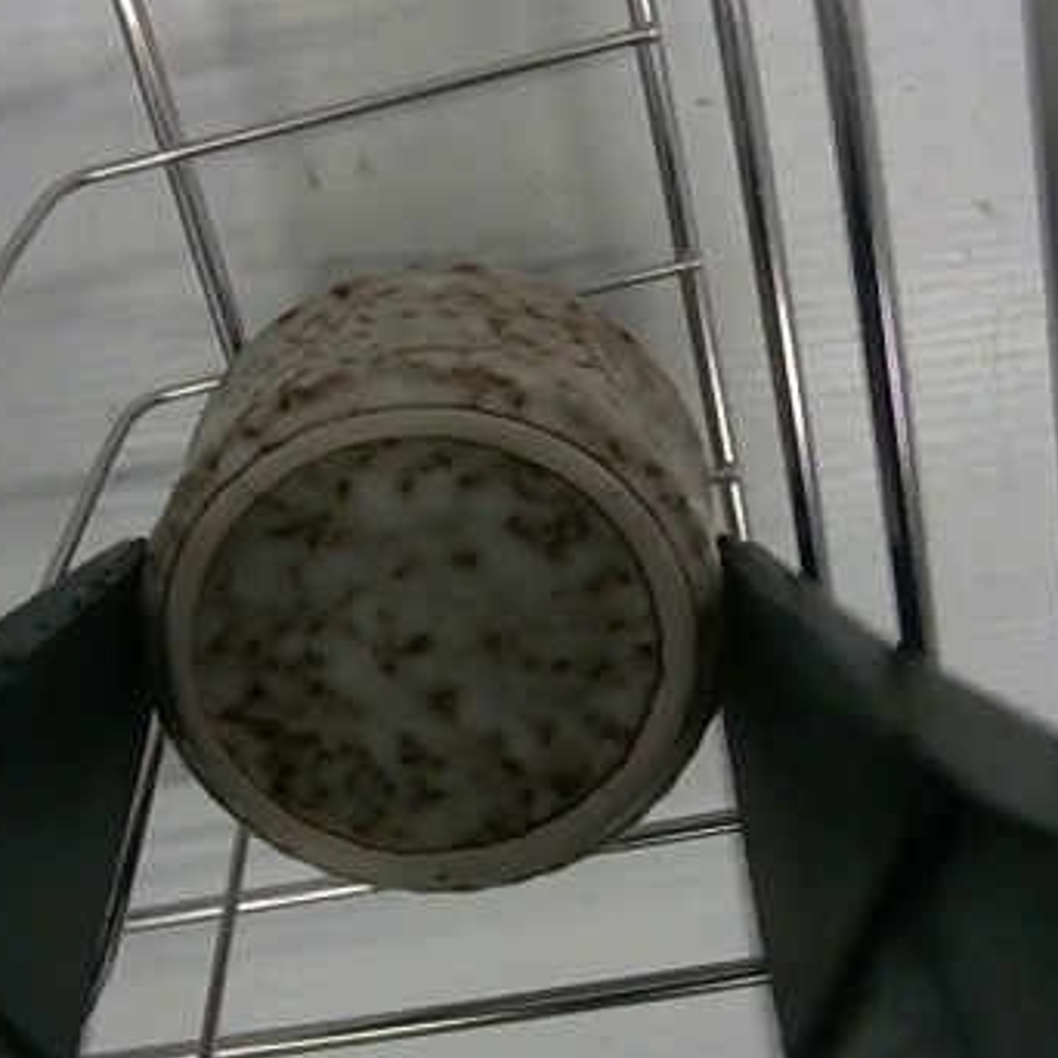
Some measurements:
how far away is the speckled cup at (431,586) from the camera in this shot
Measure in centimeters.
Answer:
12.6 centimetres
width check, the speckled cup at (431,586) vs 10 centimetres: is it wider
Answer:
No
